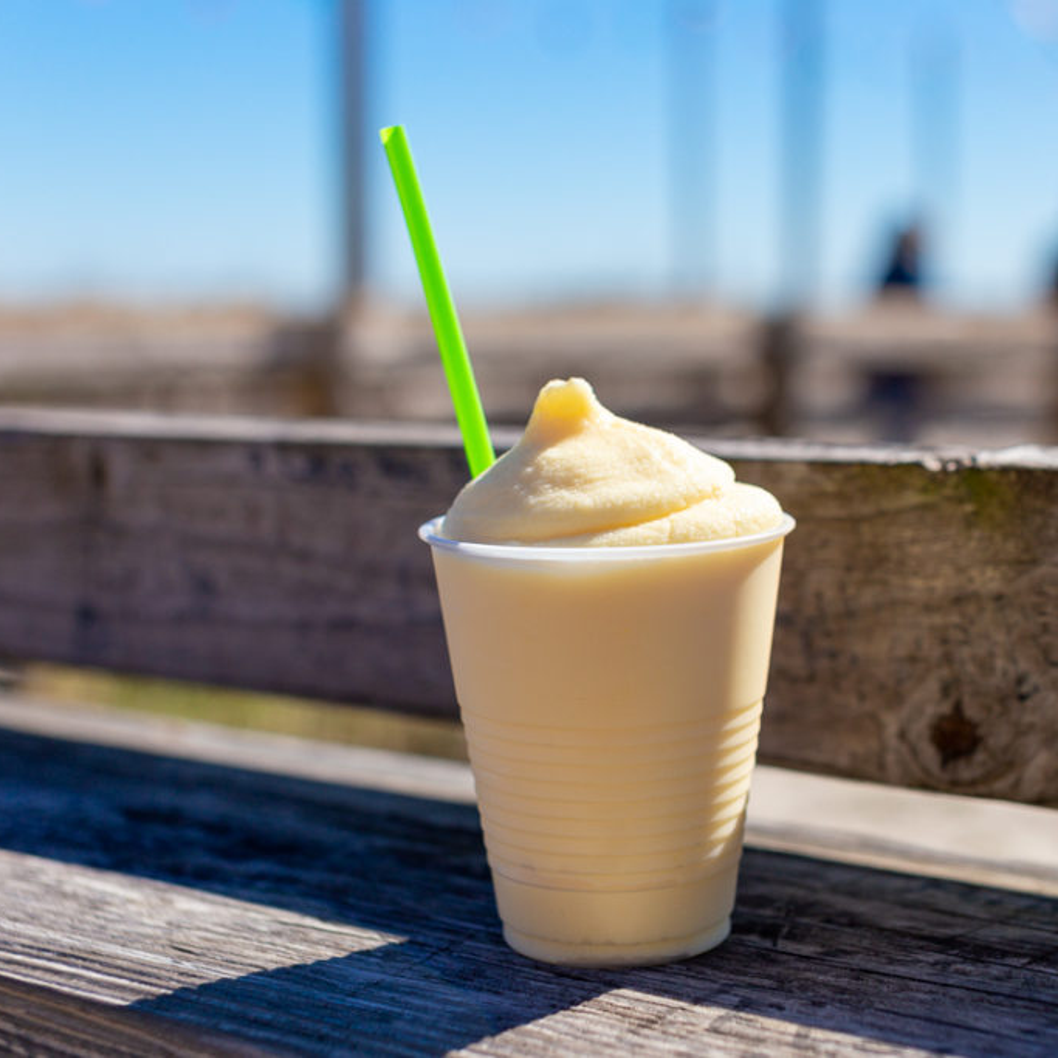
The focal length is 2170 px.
Prompt: Please estimate the real-world length of the yellow frozen dessert at [608, 679], taking its longest visible dimension. Roughly is fine. Answer in a sentence.
Response: Based on the photo, the length of the yellow frozen dessert at [608, 679] is estimated at 146 millimeters.

Prompt: Before I do anything, I need to know how wide the yellow frozen dessert at [608, 679] is. Roughly is fine. Answer in a sentence.
Response: The yellow frozen dessert at [608, 679] is approximately 78 millimeters in width.

Prompt: Tell me the width of the green straw at [439, 304] in the real world. Roughly is fine. Answer in a sentence.
Response: Measured across, the green straw at [439, 304] comes to 6 millimeters.

Prompt: How much length does the swirled soft serve top at [604, 484] have? Roughly is fine. Answer in a sentence.
Response: In the real world, the longest dimension of the swirled soft serve top at [604, 484] is about 79 millimeters.

